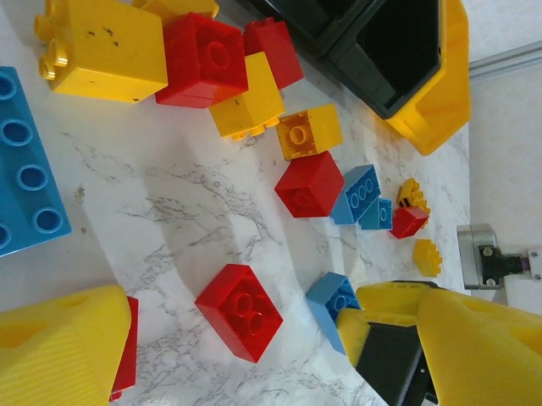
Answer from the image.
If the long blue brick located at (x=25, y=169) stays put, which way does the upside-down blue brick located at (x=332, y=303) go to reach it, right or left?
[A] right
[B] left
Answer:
B
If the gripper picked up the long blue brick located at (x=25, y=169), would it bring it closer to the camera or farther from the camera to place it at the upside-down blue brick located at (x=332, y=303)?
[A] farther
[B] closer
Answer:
A
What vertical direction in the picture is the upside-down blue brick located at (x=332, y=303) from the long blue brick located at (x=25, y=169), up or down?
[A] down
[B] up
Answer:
A
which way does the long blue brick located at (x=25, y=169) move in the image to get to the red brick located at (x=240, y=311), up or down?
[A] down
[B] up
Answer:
A
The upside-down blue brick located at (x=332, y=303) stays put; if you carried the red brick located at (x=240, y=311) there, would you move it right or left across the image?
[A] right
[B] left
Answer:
A
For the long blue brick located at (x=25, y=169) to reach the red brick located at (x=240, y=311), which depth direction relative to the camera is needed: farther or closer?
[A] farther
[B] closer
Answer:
A
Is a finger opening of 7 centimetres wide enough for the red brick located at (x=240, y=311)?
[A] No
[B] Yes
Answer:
B
